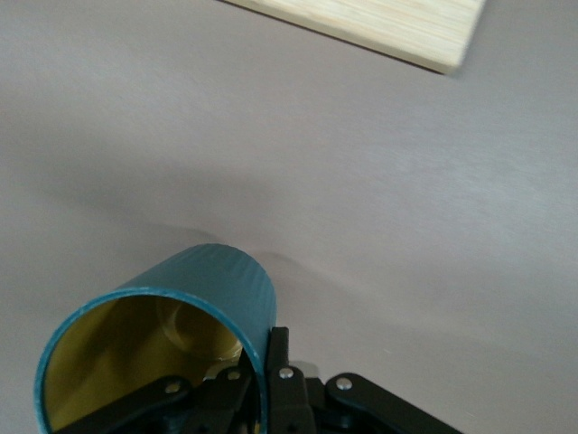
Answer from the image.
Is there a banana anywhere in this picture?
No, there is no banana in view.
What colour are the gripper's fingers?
Black
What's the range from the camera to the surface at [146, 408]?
~99 mm
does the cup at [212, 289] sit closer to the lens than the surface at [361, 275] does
yes
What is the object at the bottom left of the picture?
It is a cup lying on its side, with the gripper at its rim.
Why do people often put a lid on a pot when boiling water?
A lid keeps the heat in, so the water boils faster.
